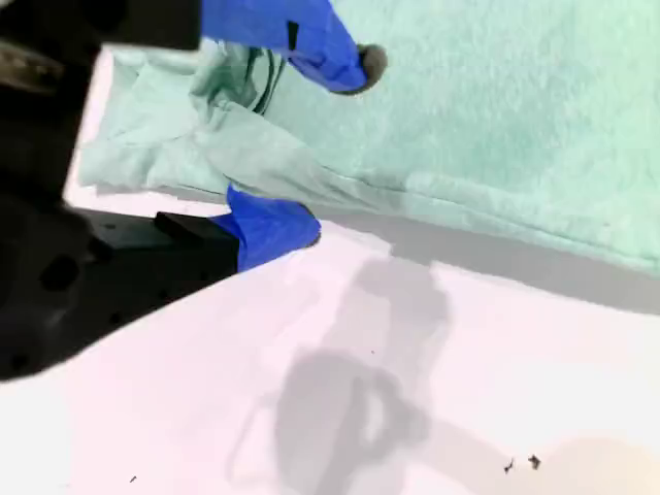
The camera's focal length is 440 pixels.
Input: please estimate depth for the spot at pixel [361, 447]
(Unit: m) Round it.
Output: Approx. 0.16 metres
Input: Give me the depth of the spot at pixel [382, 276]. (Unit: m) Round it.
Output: Approx. 0.17 metres
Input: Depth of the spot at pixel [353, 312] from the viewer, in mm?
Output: Approx. 175 millimetres
